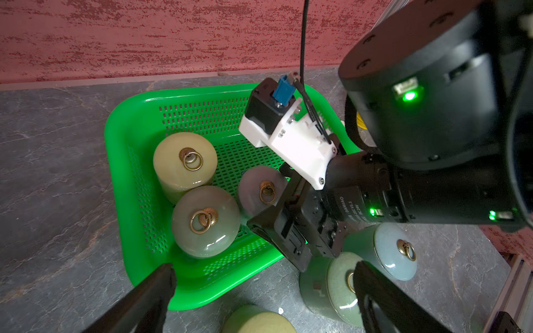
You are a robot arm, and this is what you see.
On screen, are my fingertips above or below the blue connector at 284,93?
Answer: below
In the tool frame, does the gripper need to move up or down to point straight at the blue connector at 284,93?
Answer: up
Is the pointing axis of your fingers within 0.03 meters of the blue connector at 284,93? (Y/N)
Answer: N
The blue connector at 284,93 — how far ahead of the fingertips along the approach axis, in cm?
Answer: 9.4 centimeters
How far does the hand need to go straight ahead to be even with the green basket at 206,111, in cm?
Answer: 27.0 centimeters
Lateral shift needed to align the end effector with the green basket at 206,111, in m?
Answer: 0.101 meters left
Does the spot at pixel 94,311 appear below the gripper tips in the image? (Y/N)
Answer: Y
